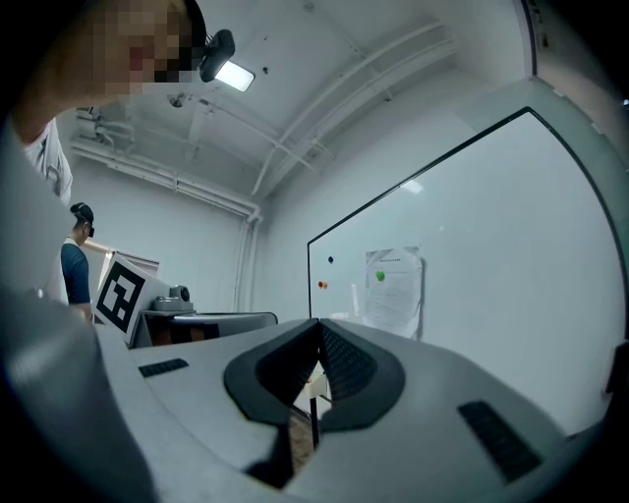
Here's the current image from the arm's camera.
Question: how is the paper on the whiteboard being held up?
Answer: pinned by a green magnet

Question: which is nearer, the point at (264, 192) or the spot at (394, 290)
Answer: spot at (394, 290)

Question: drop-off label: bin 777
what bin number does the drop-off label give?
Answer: the label says bin 777.

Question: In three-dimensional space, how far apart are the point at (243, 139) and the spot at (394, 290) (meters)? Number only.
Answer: 2.58

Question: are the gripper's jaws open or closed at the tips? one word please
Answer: closed

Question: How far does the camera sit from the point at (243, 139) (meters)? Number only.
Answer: 1.76

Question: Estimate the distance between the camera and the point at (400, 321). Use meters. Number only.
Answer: 0.40

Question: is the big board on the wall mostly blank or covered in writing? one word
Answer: blank

